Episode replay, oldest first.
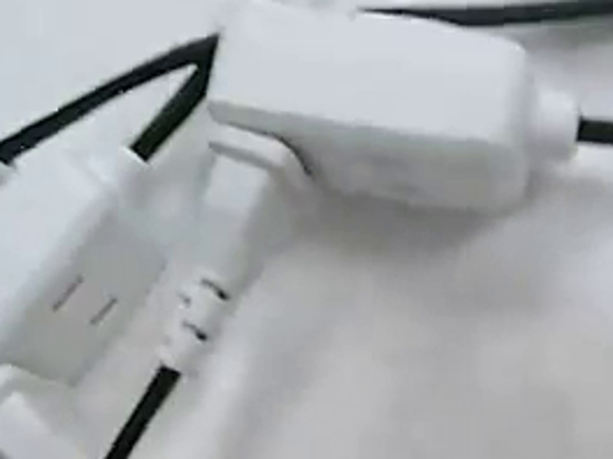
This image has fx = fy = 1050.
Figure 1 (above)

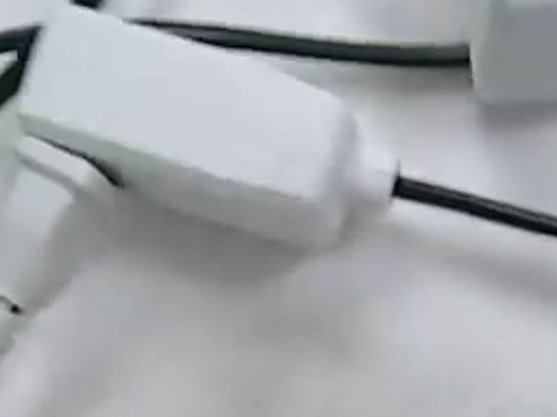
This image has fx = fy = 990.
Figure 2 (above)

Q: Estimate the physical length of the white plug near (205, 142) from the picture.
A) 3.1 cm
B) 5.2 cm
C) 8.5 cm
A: B
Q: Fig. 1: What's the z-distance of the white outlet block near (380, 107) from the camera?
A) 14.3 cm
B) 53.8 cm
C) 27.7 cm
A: A
